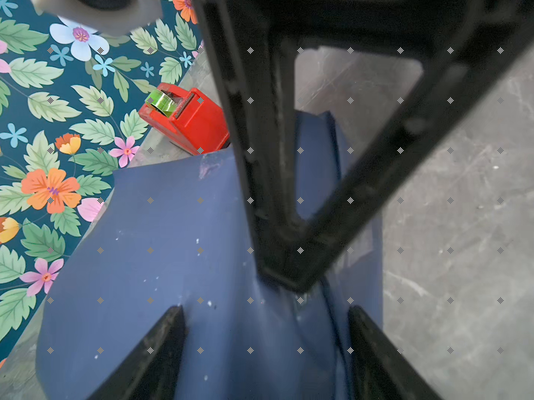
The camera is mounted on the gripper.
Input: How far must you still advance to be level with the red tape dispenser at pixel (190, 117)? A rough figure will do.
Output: 21 cm.
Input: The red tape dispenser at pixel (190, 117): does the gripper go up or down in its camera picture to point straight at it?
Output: Shift up.
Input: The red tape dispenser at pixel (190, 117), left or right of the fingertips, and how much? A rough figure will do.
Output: That's 8 cm to the left.
